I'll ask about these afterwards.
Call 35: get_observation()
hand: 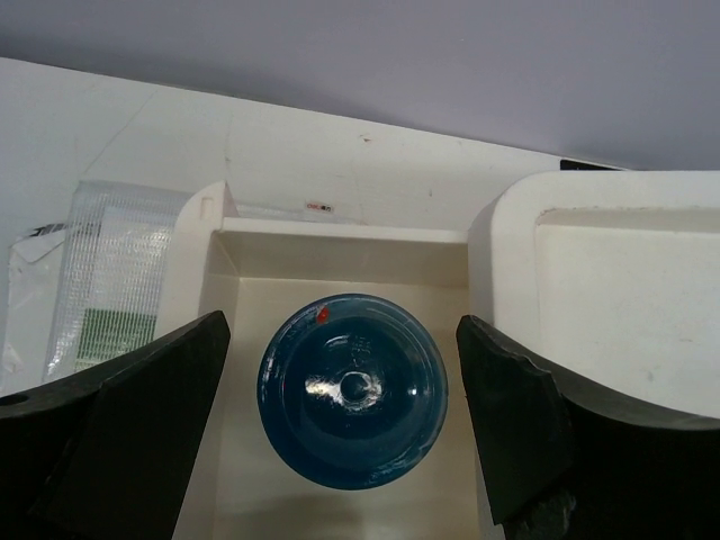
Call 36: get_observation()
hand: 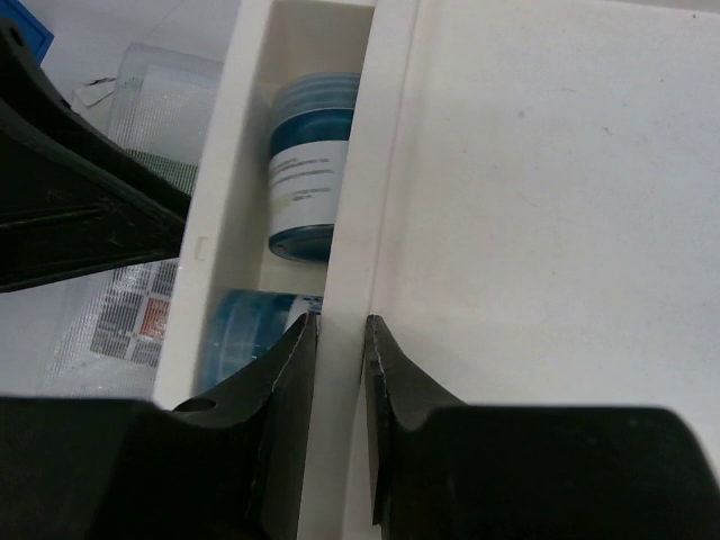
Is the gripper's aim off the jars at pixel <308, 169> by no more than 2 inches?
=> yes
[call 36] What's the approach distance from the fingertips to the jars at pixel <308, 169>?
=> 2.1 inches in the pointing direction.
